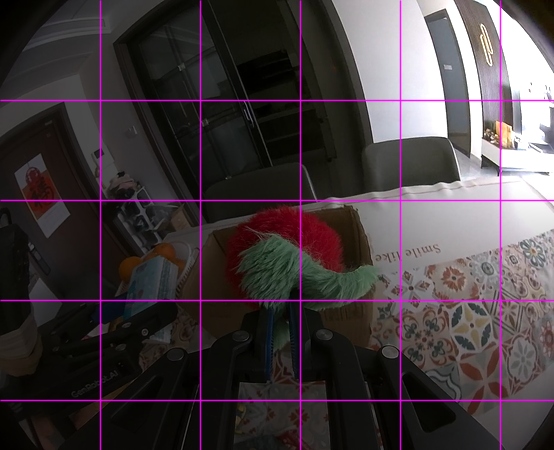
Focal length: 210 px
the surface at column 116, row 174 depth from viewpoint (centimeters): 152
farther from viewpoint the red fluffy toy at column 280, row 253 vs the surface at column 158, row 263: surface at column 158, row 263
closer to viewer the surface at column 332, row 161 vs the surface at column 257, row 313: surface at column 257, row 313
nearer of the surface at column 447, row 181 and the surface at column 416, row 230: surface at column 416, row 230
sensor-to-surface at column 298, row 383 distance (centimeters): 26
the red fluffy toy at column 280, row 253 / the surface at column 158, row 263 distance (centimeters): 11
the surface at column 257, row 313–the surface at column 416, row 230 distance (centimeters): 44
